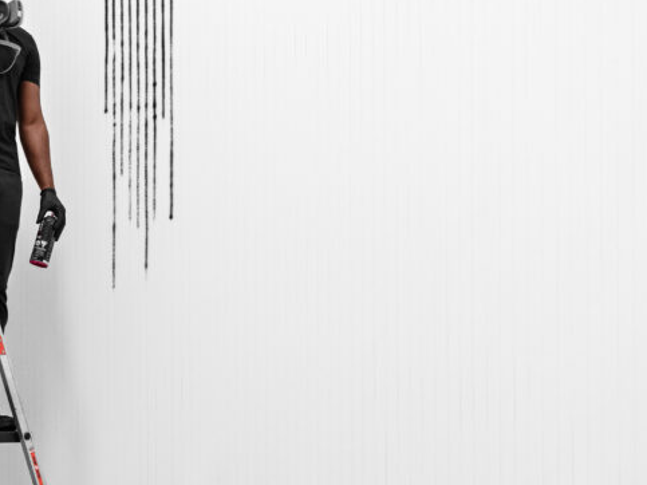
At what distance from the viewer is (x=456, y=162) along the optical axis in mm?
2430

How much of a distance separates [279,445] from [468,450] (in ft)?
1.67

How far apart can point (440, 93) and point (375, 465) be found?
0.87 meters

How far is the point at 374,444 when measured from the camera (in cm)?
248

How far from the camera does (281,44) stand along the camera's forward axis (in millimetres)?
2725

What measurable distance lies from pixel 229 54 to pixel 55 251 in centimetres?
84

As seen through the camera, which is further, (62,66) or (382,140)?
(62,66)

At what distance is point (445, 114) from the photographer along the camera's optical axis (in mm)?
2452

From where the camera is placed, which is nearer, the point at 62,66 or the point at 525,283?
the point at 525,283

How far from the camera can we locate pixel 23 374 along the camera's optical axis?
3.19 metres

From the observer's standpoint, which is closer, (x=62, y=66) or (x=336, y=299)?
(x=336, y=299)

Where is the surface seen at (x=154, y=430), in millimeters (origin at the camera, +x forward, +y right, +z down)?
(2857, -460, 514)

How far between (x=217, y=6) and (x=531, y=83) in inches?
36.6

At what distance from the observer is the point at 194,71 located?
9.45 feet

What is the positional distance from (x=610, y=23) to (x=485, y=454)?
36.9 inches

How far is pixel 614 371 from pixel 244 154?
1.08m

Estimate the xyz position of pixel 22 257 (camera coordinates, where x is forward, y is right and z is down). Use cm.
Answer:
(321, -93, 5)

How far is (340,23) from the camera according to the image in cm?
263

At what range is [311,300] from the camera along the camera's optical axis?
2.61 metres

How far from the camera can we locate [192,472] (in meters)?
2.77

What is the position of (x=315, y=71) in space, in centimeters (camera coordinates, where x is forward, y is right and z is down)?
(266, -2, -42)
